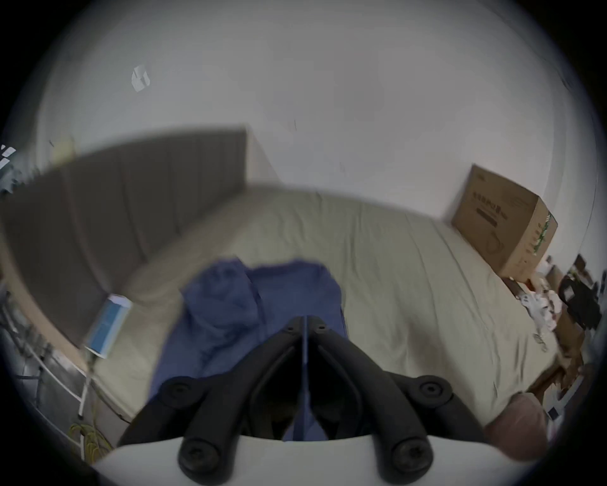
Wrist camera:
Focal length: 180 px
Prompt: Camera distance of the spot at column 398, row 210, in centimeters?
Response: Maybe 104.8 centimeters.

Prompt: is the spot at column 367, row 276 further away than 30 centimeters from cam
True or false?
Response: true

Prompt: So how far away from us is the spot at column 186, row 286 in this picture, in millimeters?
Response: It's about 365 millimeters away.

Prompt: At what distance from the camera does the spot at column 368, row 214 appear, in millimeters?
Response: The depth is 901 millimeters.

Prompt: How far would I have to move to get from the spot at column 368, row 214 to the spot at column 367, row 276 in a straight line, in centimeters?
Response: The distance is about 51.4 centimeters.

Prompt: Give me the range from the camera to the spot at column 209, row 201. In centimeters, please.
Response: Approximately 66.9 centimeters.

